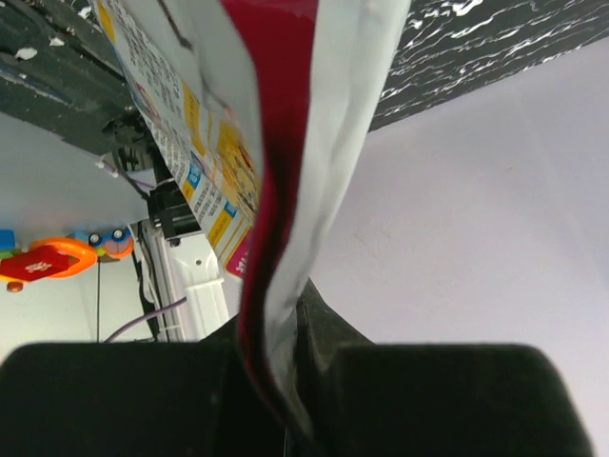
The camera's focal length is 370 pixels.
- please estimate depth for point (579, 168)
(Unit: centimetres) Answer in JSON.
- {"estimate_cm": 64.1}
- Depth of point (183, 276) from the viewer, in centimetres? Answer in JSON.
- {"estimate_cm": 49.1}
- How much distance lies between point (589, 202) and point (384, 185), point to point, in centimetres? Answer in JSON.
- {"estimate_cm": 34.7}
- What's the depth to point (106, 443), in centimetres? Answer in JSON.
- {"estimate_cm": 2.8}
